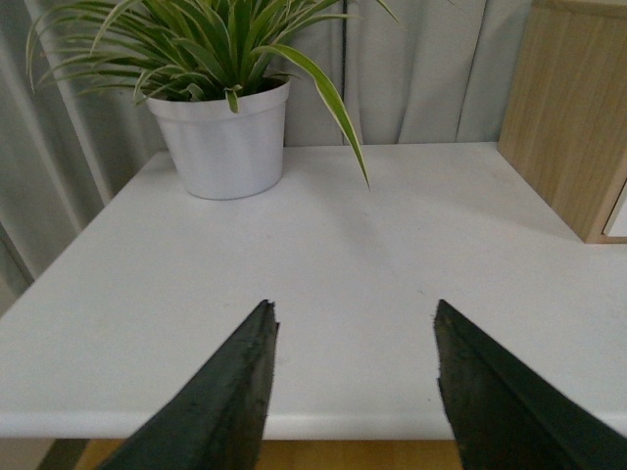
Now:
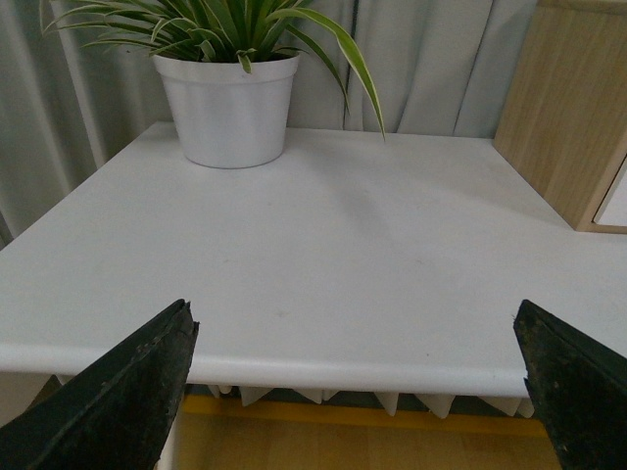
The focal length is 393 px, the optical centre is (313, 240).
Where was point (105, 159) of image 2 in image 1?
[109, 193]
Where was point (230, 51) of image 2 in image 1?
[219, 86]
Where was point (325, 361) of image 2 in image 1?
[325, 413]
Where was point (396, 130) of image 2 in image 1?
[397, 141]
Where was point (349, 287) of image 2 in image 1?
[349, 326]
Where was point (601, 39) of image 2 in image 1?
[598, 44]
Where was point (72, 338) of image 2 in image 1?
[77, 401]
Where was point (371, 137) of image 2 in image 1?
[372, 151]
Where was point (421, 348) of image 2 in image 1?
[423, 391]
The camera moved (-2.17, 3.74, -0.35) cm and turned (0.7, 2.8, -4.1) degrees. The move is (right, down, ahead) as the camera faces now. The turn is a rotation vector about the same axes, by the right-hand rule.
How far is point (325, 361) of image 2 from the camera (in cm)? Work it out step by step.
Same point in image 1: (325, 413)
Lens distortion: small
Corrected for the turn = (325, 413) rotated by (-0.7, -2.8, 4.1) degrees = (293, 419)
Disparity in y = 419 - 361 = 58 px
Pixels from centre = 419 - 240 = 179 px
Depth = (focal length * move down - pixels from centre * move ahead) / disparity = (393 * 3.74 - 179 * (-0.35)) / 58 = (1469.82 - (-62.65)) / 58 = 1532.47 / 58 = 26.4 cm
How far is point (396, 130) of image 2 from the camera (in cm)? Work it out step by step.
Same point in image 1: (397, 141)
Lens distortion: small
Corrected for the turn = (397, 141) rotated by (-0.7, -2.8, 4.1) degrees = (383, 152)
Disparity in y = 152 - 130 = 22 px
Pixels from centre = 152 - 240 = -88 px
Depth = (focal length * move down - pixels from centre * move ahead) / disparity = (393 * 3.74 - (-88) * (-0.35)) / 22 = (1469.82 - 30.8) / 22 = 1439.02 / 22 = 65.4 cm
